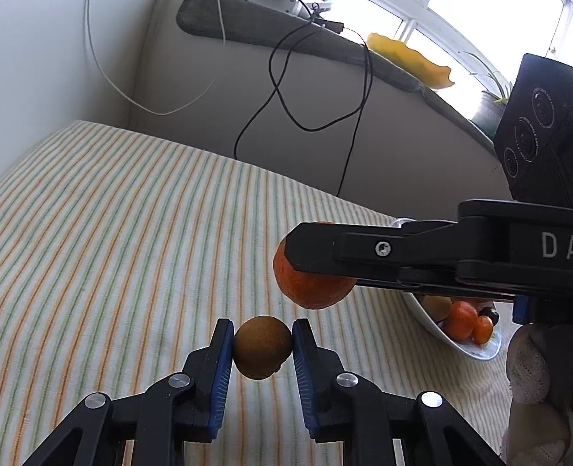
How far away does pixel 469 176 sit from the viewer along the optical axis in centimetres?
53.2

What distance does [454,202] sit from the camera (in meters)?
0.577

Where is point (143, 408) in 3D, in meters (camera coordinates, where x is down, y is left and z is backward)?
(0.047, 0.038, -0.058)

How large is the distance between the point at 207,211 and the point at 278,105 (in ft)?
0.973

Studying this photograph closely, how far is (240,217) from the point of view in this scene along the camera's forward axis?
0.737 feet

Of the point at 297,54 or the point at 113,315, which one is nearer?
the point at 113,315

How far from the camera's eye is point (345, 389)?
7.3 centimetres

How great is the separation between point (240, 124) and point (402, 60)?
1.093ft

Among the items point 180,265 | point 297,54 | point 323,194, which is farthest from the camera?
point 297,54

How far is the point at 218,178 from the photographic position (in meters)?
0.254

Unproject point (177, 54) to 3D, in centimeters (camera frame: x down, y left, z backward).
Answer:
(-29.1, 16.5, -36.1)

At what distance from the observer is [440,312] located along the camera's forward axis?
206 mm

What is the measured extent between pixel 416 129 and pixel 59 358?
0.577m

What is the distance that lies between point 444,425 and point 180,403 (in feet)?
0.249

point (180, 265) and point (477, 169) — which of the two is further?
point (477, 169)

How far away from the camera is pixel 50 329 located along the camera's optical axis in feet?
0.320

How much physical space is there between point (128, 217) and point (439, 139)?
1.791 feet

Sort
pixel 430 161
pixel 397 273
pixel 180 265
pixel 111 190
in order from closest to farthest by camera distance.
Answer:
pixel 397 273
pixel 180 265
pixel 111 190
pixel 430 161

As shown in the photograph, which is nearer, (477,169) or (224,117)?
(224,117)

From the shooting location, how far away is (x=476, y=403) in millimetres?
171

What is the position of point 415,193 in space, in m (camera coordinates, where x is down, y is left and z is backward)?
(-0.089, -0.281, -0.561)

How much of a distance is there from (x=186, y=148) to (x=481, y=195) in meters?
0.648

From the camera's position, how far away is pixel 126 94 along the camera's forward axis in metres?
0.370
